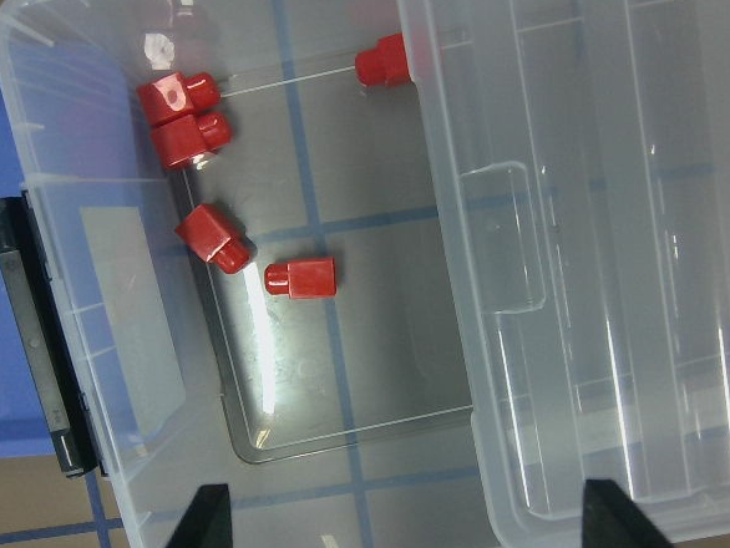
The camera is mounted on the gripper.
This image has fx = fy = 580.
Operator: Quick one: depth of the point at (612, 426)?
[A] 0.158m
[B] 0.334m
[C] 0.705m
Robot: B
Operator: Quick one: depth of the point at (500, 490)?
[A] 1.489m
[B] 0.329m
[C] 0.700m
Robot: B
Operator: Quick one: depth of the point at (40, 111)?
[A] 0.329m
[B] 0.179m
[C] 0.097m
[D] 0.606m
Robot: A
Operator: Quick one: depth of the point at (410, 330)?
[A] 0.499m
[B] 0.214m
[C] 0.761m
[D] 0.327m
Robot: A
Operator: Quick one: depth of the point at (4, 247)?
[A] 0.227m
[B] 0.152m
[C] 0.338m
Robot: C
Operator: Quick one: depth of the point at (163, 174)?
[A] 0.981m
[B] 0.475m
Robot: B
